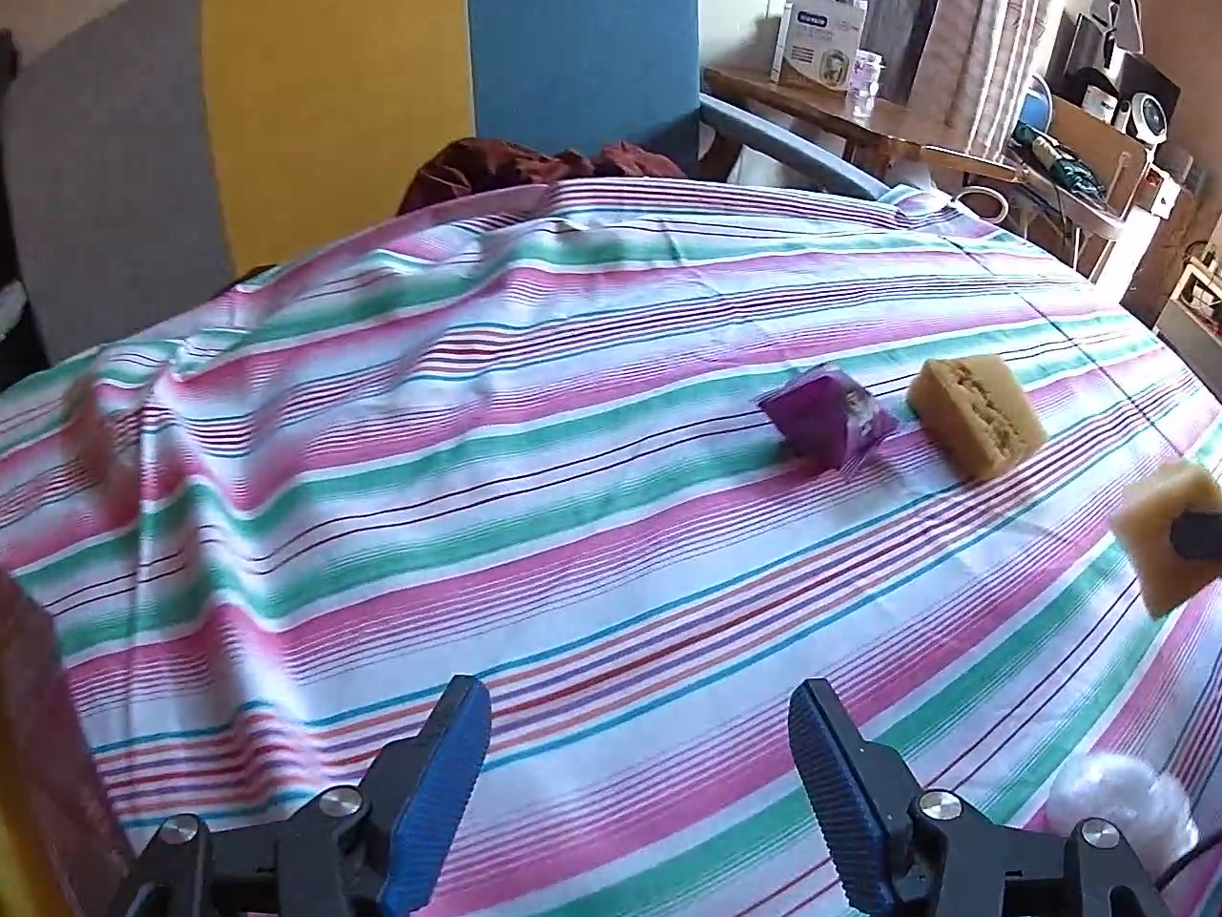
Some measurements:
straight-line distance the purple snack packet at <824, 416> to the white box at <819, 62> (m)	1.081
the yellow sponge at <973, 407>/the white box at <819, 62> closer to camera	yellow sponge
object width the purple snack packet at <824, 416> (m)	0.047
